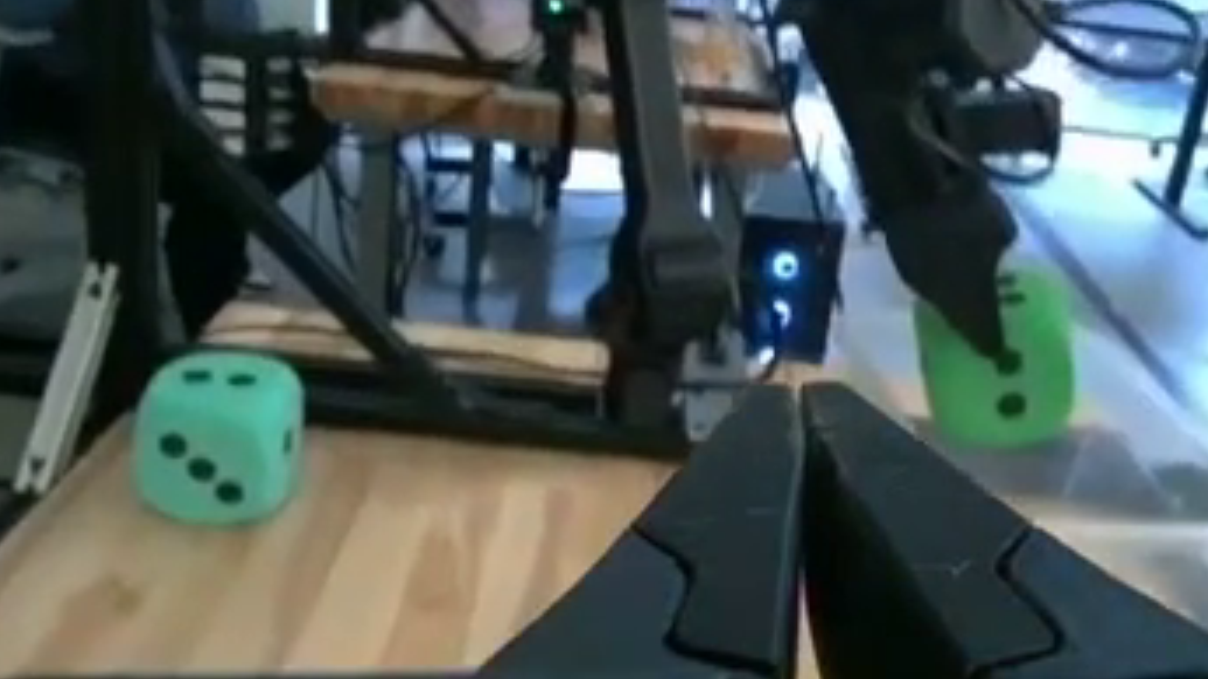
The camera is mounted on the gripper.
1. Would a ruler show the teal die at <222, 400> as wider than 200 millimetres?
no
2. What's the straight distance from the teal die at <222, 400> over to the green die at <1003, 400> (mm)?
approximately 454 millimetres
